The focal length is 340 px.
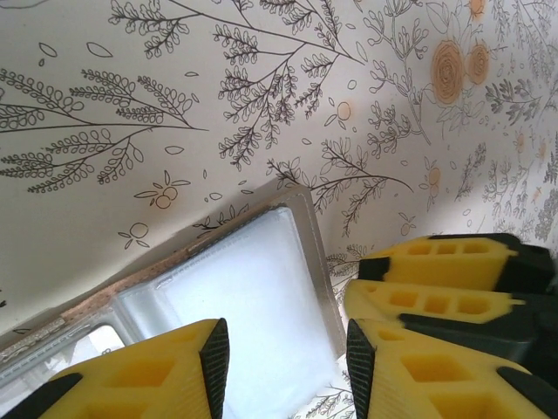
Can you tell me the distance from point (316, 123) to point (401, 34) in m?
0.077

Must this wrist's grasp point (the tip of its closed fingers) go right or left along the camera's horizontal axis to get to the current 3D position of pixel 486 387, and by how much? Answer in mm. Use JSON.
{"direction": "right", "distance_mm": 33}

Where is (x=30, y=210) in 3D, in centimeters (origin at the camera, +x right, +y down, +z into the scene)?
(-7.3, 0.0, 9.8)

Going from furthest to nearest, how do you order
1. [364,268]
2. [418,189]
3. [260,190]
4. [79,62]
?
[418,189]
[364,268]
[260,190]
[79,62]

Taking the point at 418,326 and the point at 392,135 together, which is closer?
the point at 418,326

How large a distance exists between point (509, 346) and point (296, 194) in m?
0.096

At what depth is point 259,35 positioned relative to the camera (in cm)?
13.3

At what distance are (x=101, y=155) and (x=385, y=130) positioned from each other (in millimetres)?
142

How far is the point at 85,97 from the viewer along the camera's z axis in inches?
4.02

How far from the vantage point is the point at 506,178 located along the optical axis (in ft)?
0.957

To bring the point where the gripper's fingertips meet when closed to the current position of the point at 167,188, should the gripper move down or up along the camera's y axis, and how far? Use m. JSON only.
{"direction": "up", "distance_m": 0.042}

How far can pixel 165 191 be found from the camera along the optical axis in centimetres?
12.1

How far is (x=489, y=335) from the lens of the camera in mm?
101

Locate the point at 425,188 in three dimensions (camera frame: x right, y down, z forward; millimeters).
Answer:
(93, -14, 219)

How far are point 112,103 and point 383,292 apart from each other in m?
0.119

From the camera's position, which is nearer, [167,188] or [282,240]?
[167,188]

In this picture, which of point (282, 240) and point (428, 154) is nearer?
point (282, 240)

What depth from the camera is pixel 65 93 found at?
9.9cm

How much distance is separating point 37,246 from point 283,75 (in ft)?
0.355

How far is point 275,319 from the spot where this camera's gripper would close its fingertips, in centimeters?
6.4

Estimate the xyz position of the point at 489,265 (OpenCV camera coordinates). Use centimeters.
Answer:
(8.5, 2.3, 13.9)

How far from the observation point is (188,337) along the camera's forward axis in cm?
8.0

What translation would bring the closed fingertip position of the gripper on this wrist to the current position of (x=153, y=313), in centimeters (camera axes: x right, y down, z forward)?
(-4.7, 0.2, 2.5)

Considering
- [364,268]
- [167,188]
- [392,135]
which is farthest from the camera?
[392,135]

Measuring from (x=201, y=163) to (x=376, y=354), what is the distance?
89mm

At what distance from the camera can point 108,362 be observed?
6.7 cm

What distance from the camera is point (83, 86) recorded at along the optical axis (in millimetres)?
101
